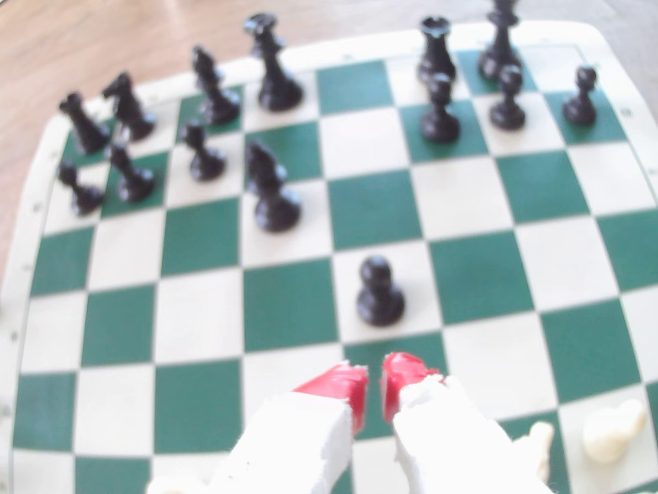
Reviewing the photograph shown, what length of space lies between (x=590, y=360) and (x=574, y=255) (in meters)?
0.04

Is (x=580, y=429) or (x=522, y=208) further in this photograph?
(x=522, y=208)

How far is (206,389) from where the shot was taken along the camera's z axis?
200 mm

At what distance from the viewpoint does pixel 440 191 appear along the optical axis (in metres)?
0.23

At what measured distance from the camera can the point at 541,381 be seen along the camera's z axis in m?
0.18

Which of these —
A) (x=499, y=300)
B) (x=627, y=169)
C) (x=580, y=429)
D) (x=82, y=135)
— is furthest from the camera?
(x=82, y=135)

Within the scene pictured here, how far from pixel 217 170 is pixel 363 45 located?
110 millimetres

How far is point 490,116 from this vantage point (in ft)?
0.80

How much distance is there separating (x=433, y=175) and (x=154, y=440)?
157mm

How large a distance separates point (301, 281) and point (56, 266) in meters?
0.12

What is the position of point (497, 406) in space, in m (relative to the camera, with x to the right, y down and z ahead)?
(0.058, 0.055, 0.180)

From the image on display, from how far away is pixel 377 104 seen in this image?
0.27 metres

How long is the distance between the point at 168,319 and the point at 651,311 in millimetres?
194

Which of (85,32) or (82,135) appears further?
(85,32)

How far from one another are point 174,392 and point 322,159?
12.0cm

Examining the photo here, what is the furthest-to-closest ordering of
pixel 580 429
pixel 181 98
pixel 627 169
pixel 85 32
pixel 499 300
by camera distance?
pixel 85 32 > pixel 181 98 > pixel 627 169 > pixel 499 300 > pixel 580 429

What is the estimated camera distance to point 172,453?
0.19m

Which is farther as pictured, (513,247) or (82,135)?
(82,135)

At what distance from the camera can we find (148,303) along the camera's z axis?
22.4 centimetres

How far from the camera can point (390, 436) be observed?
181 mm

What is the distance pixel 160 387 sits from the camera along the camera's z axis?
202 mm

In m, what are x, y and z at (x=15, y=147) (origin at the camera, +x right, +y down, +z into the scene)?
(-0.199, -0.064, 0.301)

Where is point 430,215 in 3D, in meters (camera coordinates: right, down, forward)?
(0.041, -0.013, 0.227)
